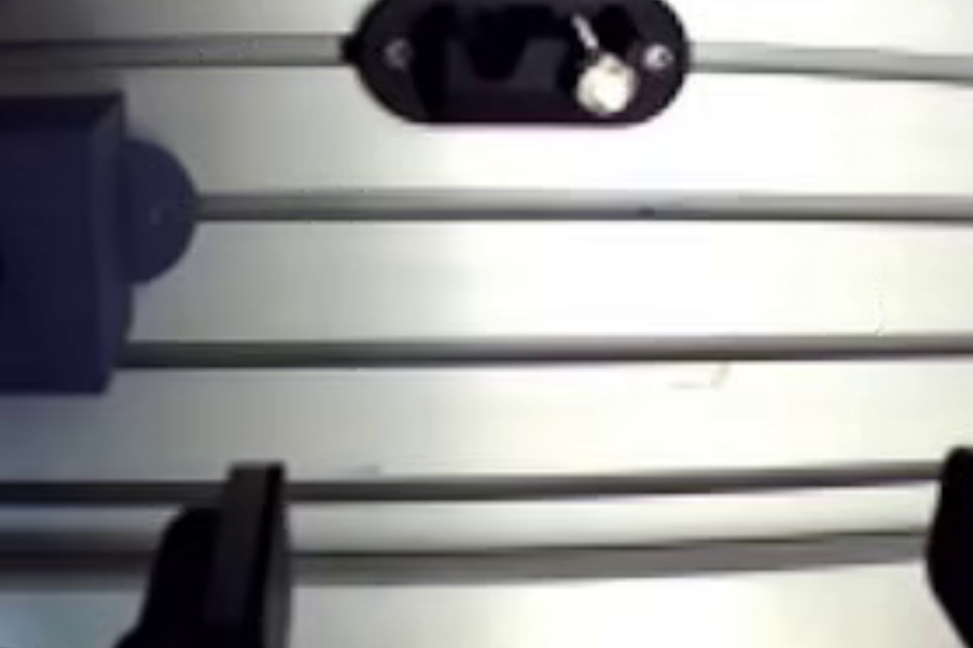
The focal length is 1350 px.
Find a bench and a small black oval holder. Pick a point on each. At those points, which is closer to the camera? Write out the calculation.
Bench: pixel (834, 331), depth ≈ 45.6 cm
Small black oval holder: pixel (446, 43), depth ≈ 40.3 cm
Compare the depths: 40.3 < 45.6
Answer: small black oval holder
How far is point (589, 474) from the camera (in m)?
0.47
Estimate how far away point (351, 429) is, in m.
0.46
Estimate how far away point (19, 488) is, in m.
0.46
